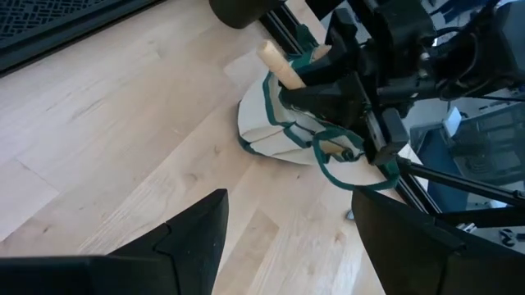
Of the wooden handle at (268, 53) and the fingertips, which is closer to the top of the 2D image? the wooden handle at (268, 53)
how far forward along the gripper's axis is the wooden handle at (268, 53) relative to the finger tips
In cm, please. 14
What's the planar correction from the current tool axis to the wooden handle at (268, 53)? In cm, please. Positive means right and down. -1, -6
